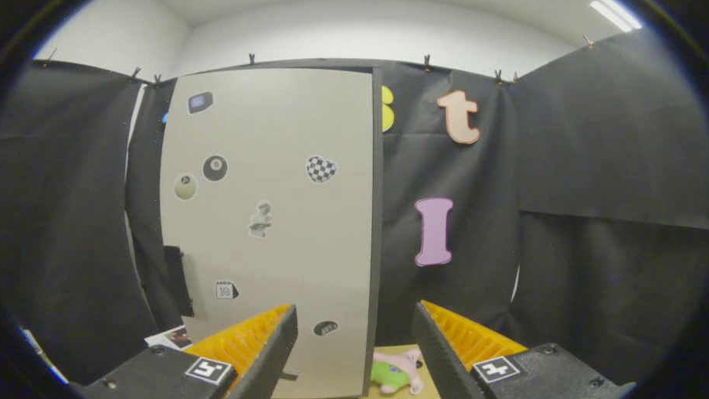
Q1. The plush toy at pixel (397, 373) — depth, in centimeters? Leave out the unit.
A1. 58

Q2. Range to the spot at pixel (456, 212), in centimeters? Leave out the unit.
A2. 99

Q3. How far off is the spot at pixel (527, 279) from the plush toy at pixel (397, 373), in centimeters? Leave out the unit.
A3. 79

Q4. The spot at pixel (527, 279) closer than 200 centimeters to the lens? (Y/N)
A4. Y

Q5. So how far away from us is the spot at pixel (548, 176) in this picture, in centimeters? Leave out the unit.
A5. 82

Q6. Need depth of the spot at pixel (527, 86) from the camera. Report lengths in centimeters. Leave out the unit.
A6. 86

